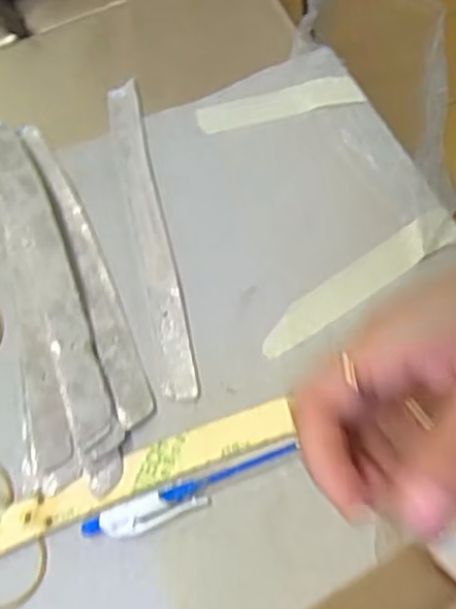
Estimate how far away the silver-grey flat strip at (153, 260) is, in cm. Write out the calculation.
Edge pixels: (121, 85), (183, 401)
Real span ≈ 17.4 cm
Span in the image = sqrt((183 - 121)^2 + (401 - 85)^2) = 322 px
Focal length ≈ 710 px
Depth = focal length * real span / span in the image = 710 * 17.4 / 322 = 38.4 cm
